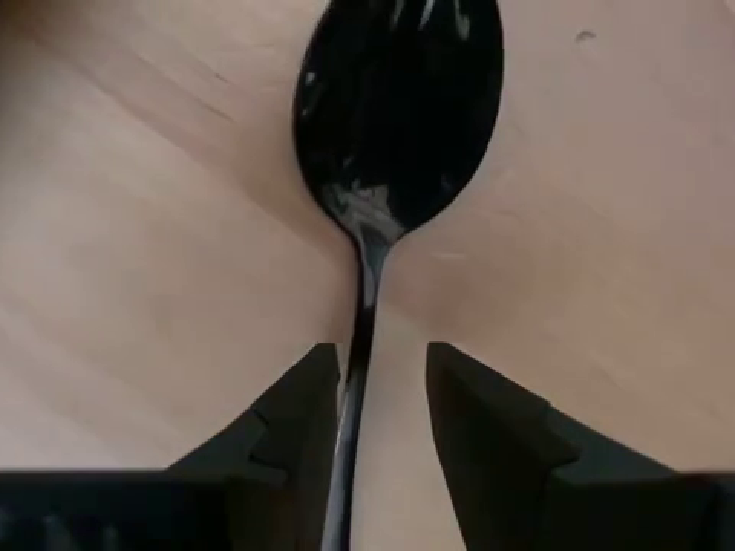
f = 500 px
Relative to the camera, the dark spoon @ column 392, row 114 sits at a depth of 0.10 m.
Between the dark spoon @ column 392, row 114 and pixel column 98, row 74, the distance is 0.06 m.
The range from the camera to pixel column 98, row 74 is 0.09 m.
